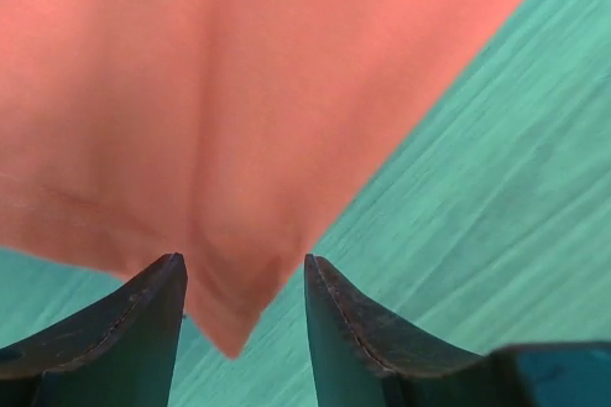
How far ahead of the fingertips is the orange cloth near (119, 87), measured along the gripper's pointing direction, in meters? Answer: It's 0.032 m.
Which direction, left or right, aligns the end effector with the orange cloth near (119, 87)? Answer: I'm going with left.
